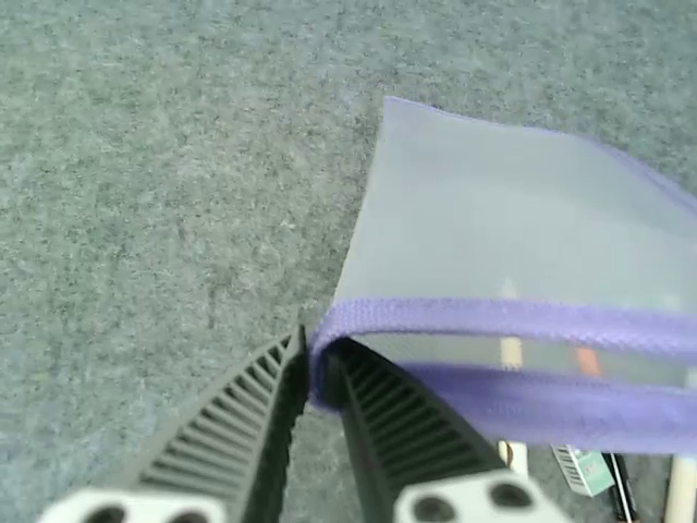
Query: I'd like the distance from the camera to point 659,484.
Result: 26.0 centimetres
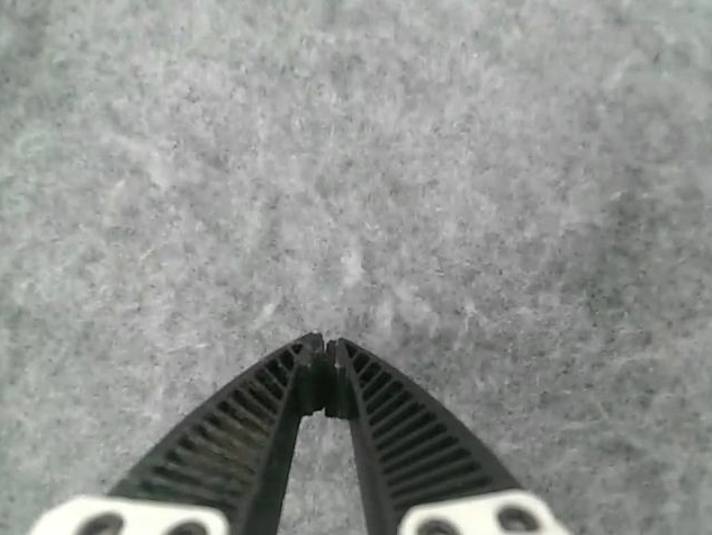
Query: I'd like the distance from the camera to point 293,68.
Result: 14.4 centimetres
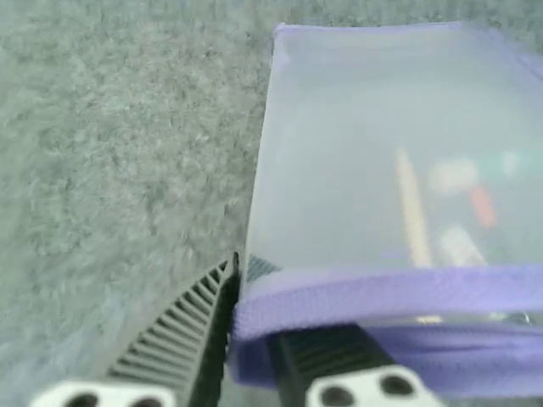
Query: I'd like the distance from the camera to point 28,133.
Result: 21.0 centimetres
